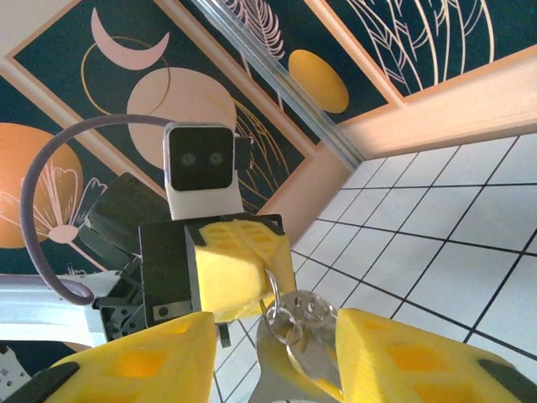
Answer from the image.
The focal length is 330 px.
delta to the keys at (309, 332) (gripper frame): right: 1.3 cm, down: 2.5 cm and forward: 2.2 cm
